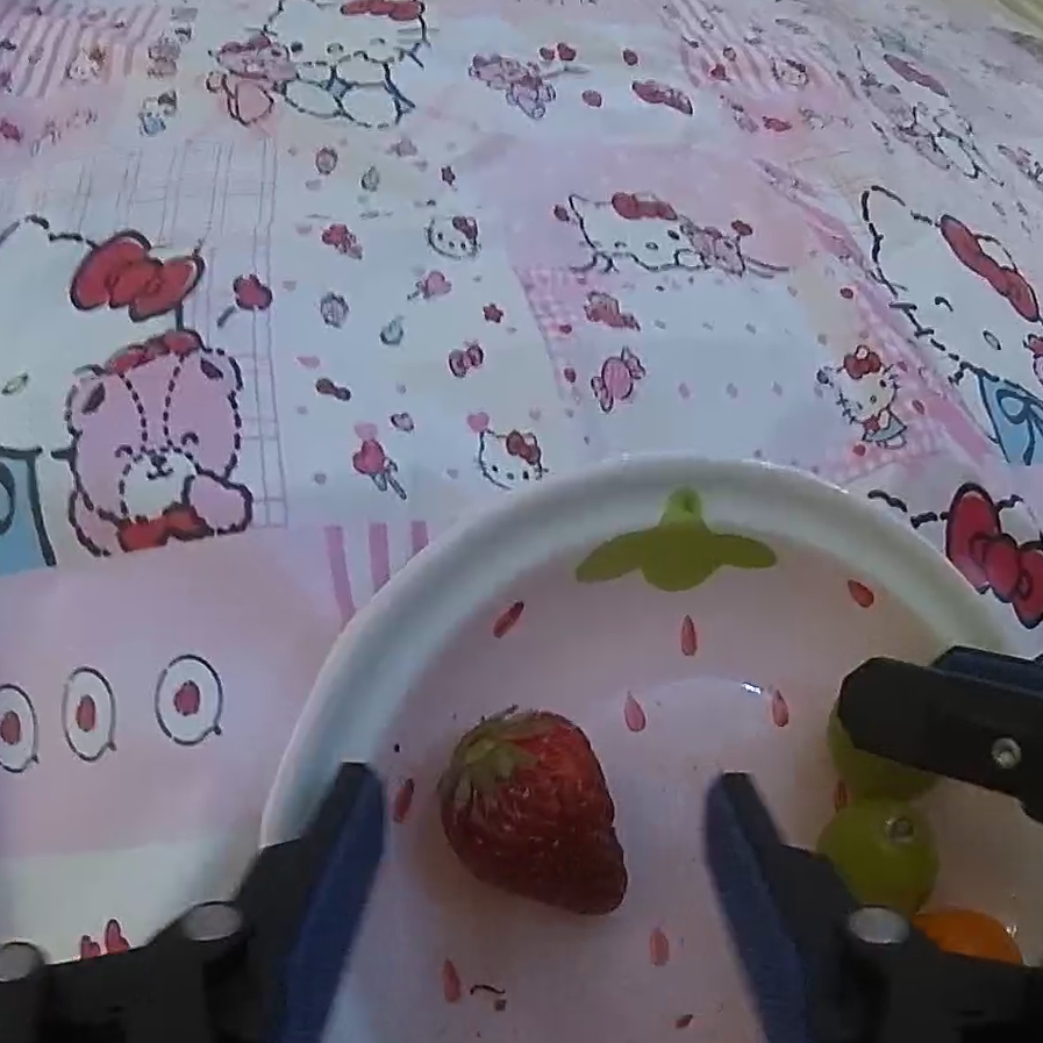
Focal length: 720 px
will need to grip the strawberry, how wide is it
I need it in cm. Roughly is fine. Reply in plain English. Maybe 3 cm.
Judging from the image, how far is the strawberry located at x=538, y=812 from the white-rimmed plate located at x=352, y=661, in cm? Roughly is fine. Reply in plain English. About 4 cm apart.
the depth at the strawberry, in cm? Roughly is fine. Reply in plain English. Somewhere near 12 cm.
